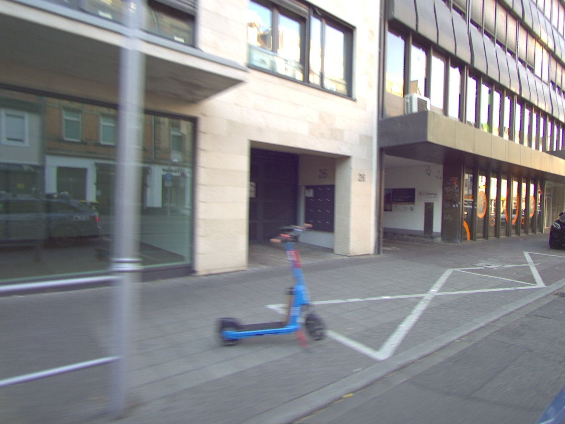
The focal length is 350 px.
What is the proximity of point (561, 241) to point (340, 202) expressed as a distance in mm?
8976

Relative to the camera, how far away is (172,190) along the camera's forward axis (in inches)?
333

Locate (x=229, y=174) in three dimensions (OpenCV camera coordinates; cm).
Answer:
(-105, -72, 694)

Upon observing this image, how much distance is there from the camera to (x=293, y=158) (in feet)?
37.6

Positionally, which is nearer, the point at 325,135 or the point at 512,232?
the point at 325,135

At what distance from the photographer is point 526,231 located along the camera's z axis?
701 inches

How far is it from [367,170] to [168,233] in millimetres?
5425

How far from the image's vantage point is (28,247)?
9.22 metres

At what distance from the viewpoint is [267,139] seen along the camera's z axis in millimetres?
7456

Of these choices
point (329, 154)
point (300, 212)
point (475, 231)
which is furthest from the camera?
point (475, 231)

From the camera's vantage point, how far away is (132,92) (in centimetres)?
244

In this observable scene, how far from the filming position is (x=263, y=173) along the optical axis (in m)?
10.8

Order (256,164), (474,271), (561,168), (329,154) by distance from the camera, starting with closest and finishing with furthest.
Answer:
(474,271) < (329,154) < (256,164) < (561,168)

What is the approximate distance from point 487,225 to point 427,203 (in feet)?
9.99

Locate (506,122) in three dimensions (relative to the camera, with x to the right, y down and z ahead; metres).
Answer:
(10.70, -4.13, 16.30)

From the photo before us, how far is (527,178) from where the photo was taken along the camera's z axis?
18018 mm

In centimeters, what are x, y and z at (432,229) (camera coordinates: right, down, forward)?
(607, 70, 1399)

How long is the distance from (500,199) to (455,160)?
4.28 m

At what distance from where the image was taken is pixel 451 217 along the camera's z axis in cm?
1333

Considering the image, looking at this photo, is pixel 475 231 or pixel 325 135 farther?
pixel 475 231

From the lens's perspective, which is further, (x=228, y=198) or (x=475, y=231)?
(x=475, y=231)

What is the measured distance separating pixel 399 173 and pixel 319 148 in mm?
8020

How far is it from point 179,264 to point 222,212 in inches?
47.7
